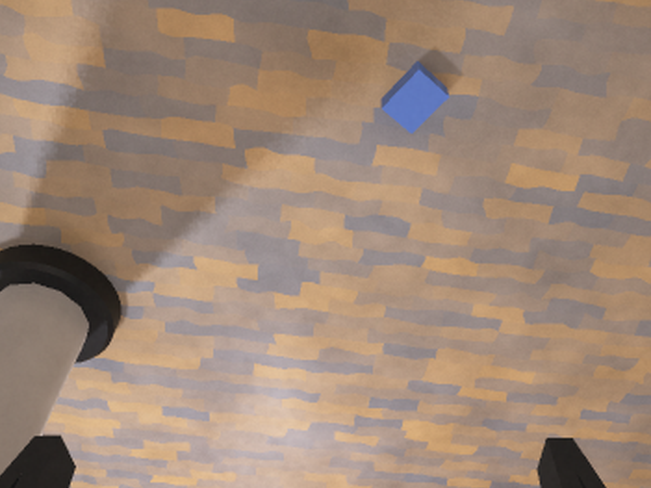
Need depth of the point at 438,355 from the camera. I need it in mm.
Maybe 451 millimeters.
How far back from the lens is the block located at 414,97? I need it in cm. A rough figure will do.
Around 33 centimeters.
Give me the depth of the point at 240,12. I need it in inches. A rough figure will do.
12 inches from the camera.
